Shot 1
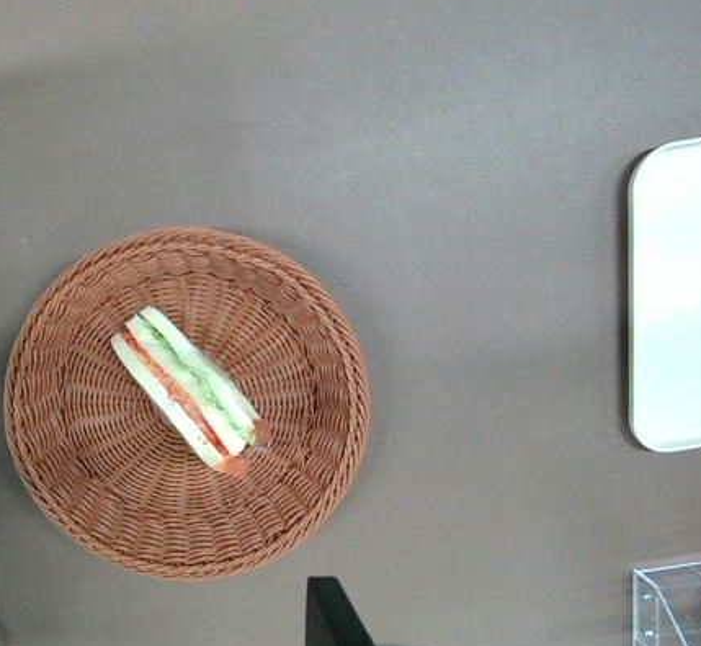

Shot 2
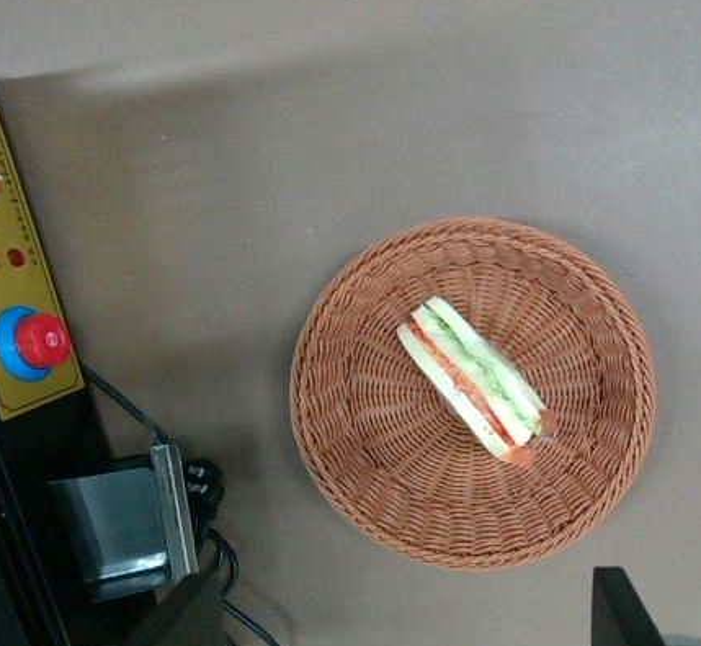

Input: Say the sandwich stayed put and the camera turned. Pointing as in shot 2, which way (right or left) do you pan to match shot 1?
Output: right
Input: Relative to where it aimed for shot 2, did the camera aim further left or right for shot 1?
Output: right
